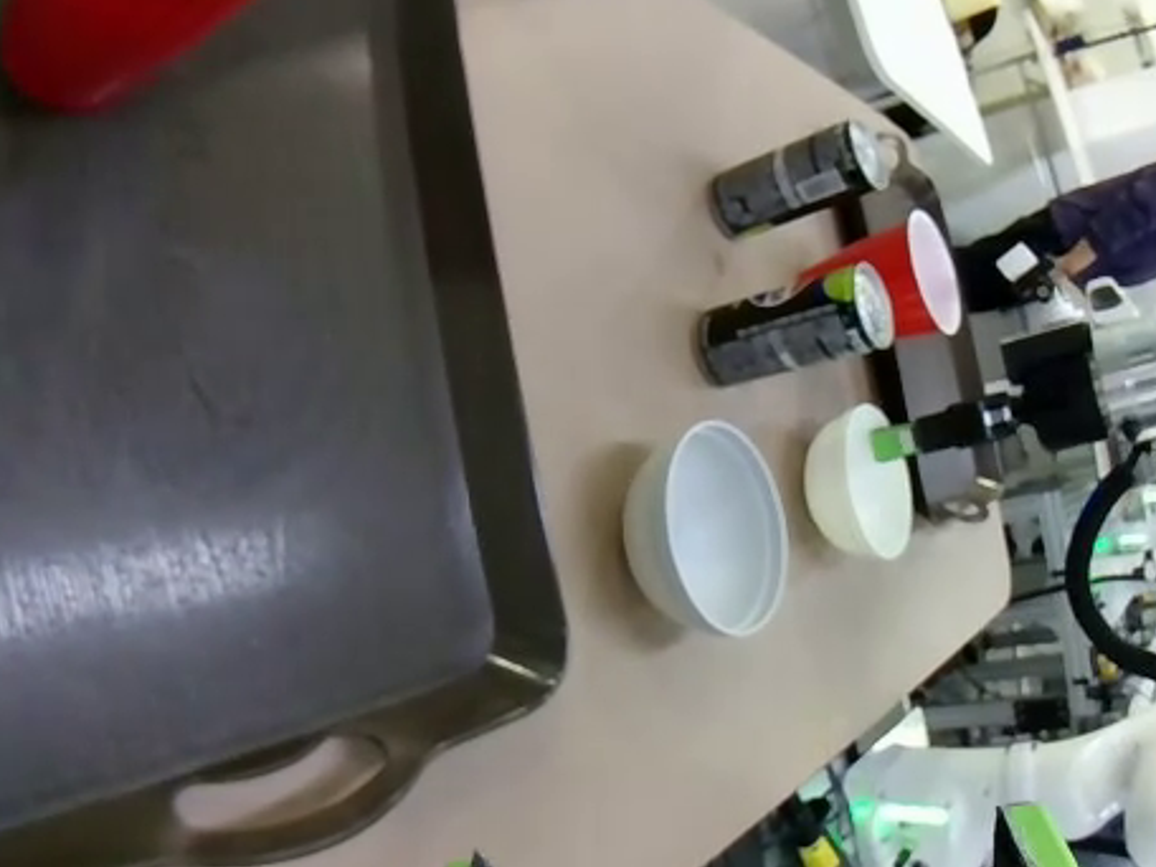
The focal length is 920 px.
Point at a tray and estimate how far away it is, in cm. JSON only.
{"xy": [224, 526], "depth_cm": 28.3}
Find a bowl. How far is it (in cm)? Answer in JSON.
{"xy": [703, 518], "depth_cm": 51.7}
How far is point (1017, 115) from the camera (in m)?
3.718
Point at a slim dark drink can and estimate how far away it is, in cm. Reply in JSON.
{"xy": [840, 315], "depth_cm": 51.4}
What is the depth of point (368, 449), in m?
0.344
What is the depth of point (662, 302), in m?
0.547
